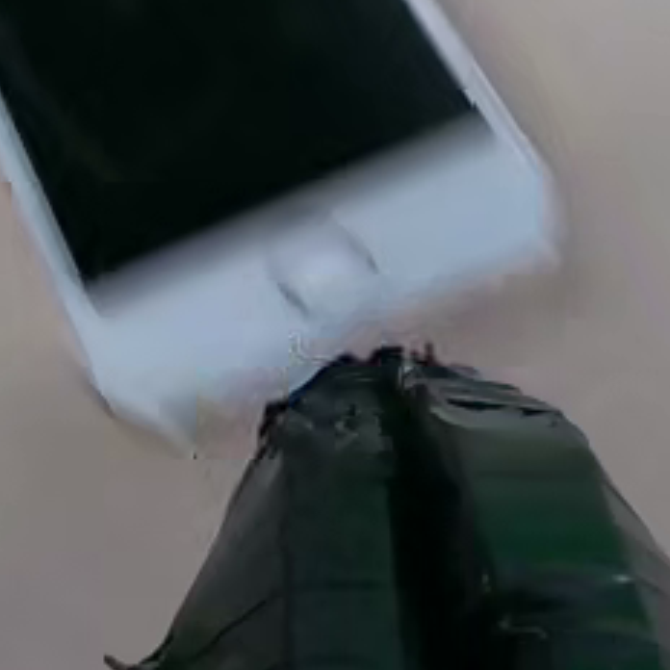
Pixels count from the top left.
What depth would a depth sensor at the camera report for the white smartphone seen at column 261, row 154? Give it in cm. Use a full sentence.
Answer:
In this image, the depth of the white smartphone seen at column 261, row 154 is roughly 13.4 centimeters.
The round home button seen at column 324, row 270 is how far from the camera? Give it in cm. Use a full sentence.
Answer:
Seen from the camera, the round home button seen at column 324, row 270 lies at a depth of 13.0 centimeters.
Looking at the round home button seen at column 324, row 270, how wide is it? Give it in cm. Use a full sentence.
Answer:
In reality, the round home button seen at column 324, row 270 is 1.1 centimeters wide.
